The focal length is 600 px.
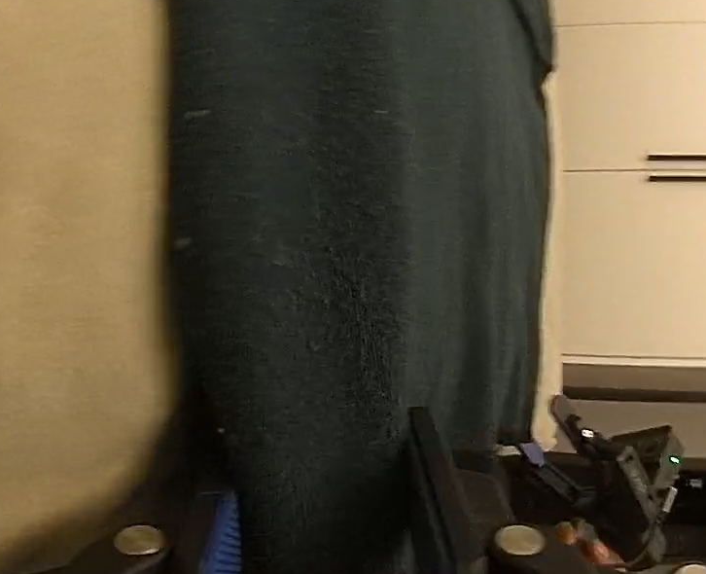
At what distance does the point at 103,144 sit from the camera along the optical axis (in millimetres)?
86

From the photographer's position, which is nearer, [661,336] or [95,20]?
[95,20]

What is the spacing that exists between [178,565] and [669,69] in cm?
182.0

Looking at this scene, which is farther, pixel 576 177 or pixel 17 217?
pixel 576 177

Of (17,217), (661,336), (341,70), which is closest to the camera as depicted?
(17,217)

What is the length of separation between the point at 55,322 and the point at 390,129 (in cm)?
7.9

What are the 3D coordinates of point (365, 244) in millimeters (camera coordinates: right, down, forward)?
(2, -8, 119)

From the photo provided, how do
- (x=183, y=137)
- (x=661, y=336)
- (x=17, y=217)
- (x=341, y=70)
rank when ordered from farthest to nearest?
(x=661, y=336) > (x=341, y=70) > (x=183, y=137) > (x=17, y=217)

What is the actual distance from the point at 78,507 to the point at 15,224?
4.6 cm

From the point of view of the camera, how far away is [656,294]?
1.42 metres

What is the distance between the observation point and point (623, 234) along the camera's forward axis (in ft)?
4.83

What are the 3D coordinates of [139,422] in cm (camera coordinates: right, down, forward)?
(-3.7, 2.4, 9.7)

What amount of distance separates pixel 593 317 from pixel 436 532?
59.77 inches

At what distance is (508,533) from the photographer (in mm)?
79

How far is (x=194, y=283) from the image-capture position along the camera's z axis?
10.3cm

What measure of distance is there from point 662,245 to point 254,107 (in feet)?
5.14

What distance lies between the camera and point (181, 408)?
107 millimetres

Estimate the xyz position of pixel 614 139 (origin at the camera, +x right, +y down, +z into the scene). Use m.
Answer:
(0.733, -0.405, 1.519)

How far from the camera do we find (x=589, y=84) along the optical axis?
156.5 cm

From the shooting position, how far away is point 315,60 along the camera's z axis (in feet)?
0.39

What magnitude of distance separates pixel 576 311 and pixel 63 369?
5.069 feet

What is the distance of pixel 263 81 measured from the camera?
0.11 metres
